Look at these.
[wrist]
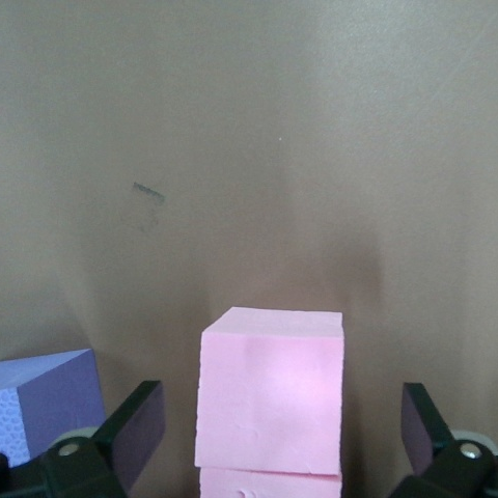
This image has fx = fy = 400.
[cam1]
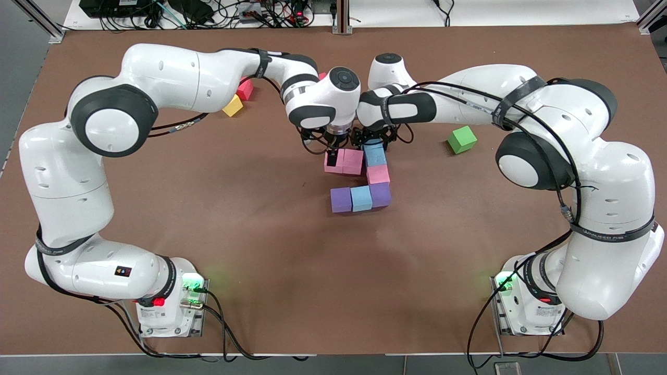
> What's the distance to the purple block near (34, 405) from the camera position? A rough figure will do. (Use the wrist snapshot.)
18 cm
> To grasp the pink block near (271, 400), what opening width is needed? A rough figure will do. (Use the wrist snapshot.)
6 cm
